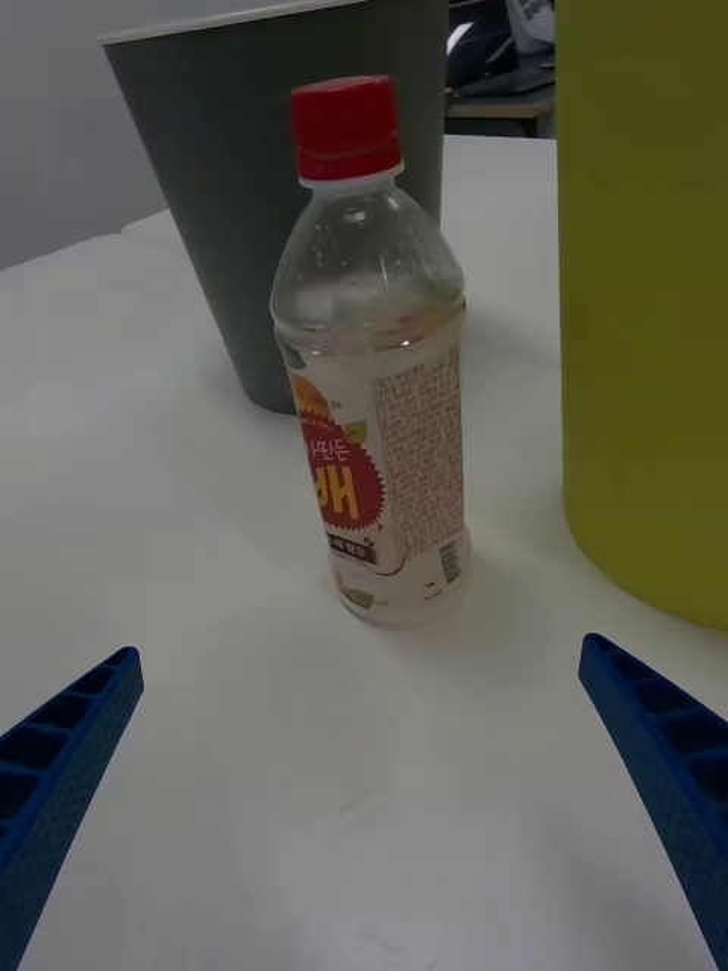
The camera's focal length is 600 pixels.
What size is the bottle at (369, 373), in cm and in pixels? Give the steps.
Actual span ≈ 20.2 cm
Edges: (364, 78), (374, 619)
Span in pixels = sqrt((374 - 364)^2 + (619 - 78)^2) = 541 px
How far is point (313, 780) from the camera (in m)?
0.222
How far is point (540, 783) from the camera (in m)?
0.211
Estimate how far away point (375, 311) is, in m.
0.182
